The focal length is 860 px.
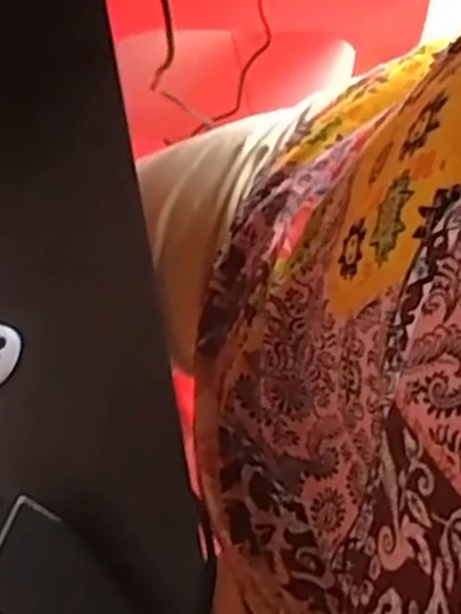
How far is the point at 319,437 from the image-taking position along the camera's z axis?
34.6cm

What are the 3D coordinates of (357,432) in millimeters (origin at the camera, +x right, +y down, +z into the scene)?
(45, 45, 312)

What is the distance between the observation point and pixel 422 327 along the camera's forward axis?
0.250 meters

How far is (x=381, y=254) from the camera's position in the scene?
0.270 m

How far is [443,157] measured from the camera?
0.813 ft

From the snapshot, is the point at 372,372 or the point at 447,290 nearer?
the point at 447,290

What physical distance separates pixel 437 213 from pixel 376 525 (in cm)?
11.5

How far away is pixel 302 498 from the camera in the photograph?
0.354 m

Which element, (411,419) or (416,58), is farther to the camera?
(416,58)

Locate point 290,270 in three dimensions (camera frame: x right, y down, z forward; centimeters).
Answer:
(2.6, -1.6, 37.5)

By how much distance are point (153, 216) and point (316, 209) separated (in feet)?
0.729

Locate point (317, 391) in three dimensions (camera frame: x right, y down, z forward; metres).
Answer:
(0.035, 0.034, 0.345)

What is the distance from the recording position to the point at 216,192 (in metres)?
0.552

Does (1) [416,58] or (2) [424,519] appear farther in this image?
(1) [416,58]

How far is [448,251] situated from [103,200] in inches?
8.16

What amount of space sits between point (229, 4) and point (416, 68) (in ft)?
0.991

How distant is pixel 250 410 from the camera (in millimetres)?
385

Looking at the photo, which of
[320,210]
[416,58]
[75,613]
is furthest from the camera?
[416,58]

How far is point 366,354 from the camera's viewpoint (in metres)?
0.295

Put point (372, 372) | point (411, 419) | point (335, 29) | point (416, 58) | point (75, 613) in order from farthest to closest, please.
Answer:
point (335, 29) → point (416, 58) → point (372, 372) → point (411, 419) → point (75, 613)

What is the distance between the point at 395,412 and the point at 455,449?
3.0 cm

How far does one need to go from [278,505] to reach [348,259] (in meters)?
0.122

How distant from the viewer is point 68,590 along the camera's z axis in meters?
0.233
